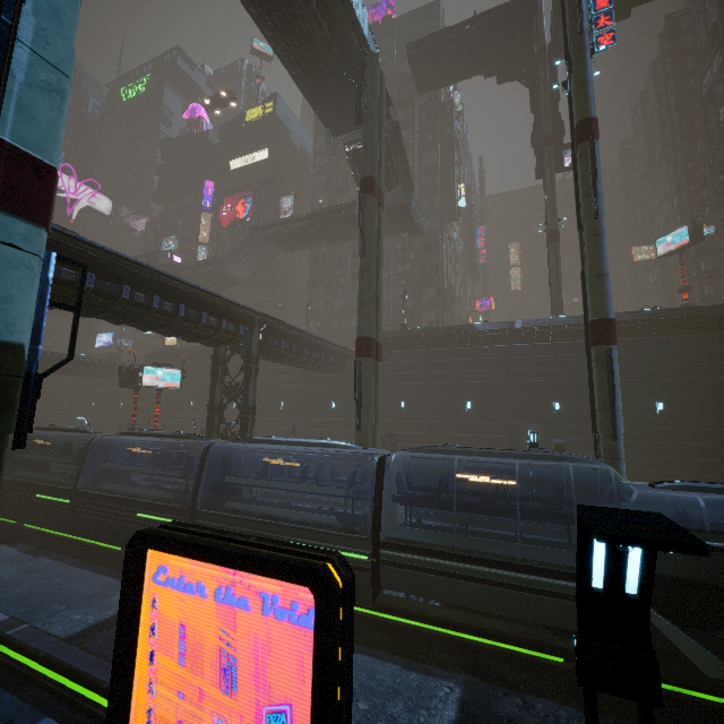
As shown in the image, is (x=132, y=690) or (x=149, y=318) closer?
(x=132, y=690)

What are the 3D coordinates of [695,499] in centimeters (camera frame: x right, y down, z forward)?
(2072, 855, 2252)

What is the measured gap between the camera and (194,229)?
63406mm

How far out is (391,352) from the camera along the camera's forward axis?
104ft

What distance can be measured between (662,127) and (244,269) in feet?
213

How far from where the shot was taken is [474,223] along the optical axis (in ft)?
200

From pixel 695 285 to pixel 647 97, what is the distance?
40.6 meters

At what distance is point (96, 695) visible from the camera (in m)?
8.95

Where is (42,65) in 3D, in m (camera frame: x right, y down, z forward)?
(-5.43, -5.04, 6.15)

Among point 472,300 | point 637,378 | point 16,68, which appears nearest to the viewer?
point 16,68

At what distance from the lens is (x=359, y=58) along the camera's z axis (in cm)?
2272

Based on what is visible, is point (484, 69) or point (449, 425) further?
point (484, 69)

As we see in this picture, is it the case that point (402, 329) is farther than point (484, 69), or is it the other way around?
point (484, 69)

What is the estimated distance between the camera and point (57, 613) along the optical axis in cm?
1296

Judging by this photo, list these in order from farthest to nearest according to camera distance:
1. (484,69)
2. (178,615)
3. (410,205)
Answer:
(484,69) > (410,205) > (178,615)

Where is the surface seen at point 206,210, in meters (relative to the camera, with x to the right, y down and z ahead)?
(-25.59, -24.85, 59.56)

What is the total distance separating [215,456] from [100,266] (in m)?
8.89

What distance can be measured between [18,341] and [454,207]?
148ft

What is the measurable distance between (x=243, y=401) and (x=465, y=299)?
50095mm

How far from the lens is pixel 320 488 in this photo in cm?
1342

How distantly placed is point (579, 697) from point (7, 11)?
1865 centimetres

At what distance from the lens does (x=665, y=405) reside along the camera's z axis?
2380 centimetres

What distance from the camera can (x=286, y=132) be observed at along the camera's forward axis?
6031 cm
